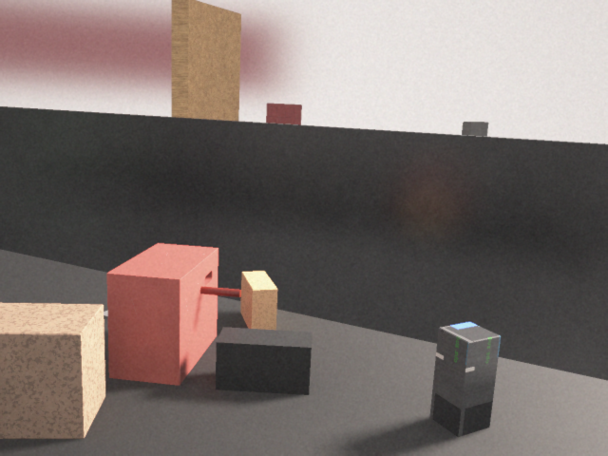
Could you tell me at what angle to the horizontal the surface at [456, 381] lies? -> Roughly 90°
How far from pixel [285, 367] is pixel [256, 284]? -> Roughly 16.5 centimeters
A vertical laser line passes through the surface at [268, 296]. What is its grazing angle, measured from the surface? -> Roughly 0°
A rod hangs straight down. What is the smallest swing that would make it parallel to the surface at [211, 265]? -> Roughly 0°
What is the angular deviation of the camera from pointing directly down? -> Roughly 78°
